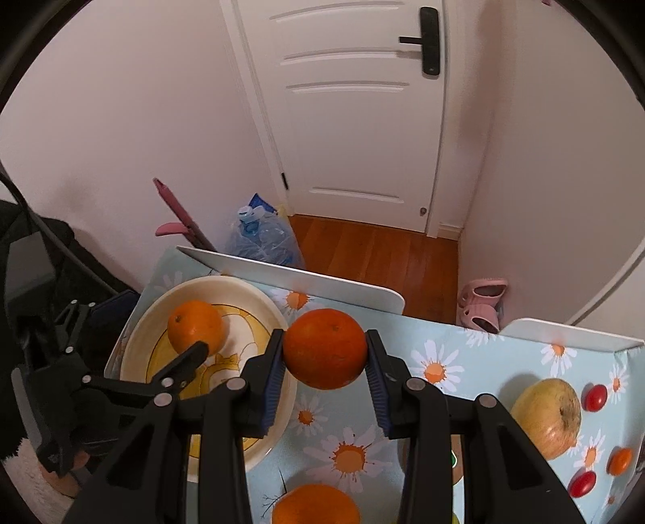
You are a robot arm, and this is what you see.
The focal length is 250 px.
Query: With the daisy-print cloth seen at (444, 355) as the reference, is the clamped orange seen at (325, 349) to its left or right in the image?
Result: Left
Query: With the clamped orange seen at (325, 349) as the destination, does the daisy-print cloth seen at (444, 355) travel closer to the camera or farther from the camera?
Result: Closer
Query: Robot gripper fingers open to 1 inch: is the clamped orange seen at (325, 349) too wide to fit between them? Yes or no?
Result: Yes
